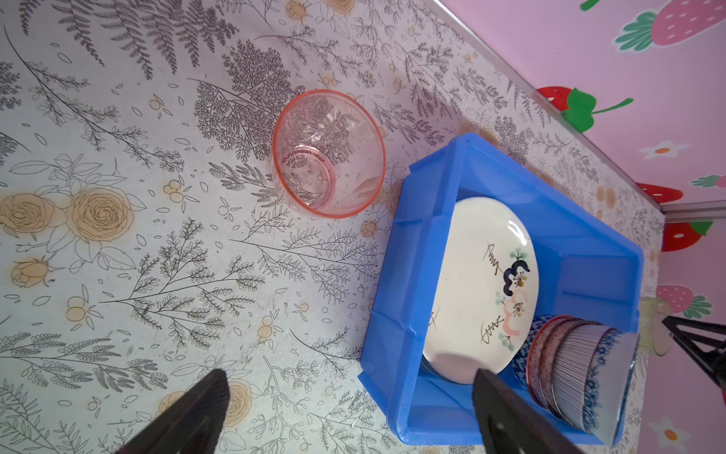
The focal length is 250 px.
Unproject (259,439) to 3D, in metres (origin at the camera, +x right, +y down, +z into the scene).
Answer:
(-0.089, 0.181, 0.245)

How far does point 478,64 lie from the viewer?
1.191 ft

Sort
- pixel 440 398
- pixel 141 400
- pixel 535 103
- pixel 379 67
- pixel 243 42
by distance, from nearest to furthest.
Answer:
pixel 141 400, pixel 243 42, pixel 440 398, pixel 379 67, pixel 535 103

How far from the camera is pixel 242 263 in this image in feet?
0.79

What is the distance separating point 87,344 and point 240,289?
11.2 centimetres

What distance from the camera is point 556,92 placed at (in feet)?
1.44

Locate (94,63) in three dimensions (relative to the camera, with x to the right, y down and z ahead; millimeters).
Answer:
(-200, -127, 197)

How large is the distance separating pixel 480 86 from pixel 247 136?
330 millimetres

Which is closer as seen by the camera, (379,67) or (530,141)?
(379,67)

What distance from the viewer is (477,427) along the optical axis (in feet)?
0.76

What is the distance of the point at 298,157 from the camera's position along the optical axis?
0.26 meters

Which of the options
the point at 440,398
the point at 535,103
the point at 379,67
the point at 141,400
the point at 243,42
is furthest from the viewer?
the point at 535,103

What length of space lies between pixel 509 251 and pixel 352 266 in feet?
0.68

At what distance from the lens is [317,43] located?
0.882ft

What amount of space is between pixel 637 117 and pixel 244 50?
2.059 feet

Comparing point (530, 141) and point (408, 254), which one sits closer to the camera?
point (408, 254)

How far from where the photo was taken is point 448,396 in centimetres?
27.6

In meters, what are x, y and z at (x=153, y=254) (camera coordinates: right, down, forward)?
(-0.166, 0.013, 0.212)

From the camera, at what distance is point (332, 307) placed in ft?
0.90

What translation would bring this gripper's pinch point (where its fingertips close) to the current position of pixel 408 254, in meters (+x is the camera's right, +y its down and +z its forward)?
(0.056, -0.036, 0.153)

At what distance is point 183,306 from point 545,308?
50.3cm

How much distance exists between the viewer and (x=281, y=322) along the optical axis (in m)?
0.25

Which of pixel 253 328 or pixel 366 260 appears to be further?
pixel 366 260

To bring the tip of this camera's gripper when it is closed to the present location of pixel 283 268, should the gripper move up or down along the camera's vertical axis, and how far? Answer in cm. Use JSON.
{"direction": "up", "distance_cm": 2.3}

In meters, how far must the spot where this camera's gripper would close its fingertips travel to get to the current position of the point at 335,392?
0.21

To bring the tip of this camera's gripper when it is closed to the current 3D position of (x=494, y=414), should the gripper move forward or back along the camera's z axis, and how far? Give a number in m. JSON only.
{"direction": "back", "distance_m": 0.017}

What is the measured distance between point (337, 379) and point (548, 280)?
377mm
